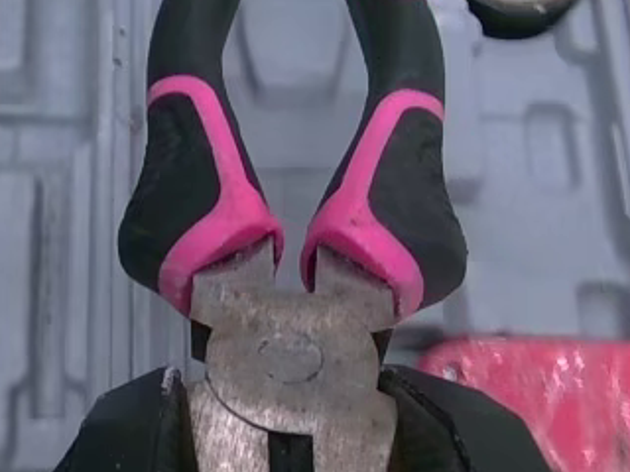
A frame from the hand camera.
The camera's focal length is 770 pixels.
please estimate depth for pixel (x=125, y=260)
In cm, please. Approx. 10.7 cm.
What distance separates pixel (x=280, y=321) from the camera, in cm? Approx. 9.5 cm.
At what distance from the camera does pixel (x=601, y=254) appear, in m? Approx. 0.196 m.
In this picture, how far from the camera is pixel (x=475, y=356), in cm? Approx. 17.1 cm.
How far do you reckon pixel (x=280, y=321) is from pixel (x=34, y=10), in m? Approx. 0.133 m.
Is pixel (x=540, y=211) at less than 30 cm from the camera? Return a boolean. True
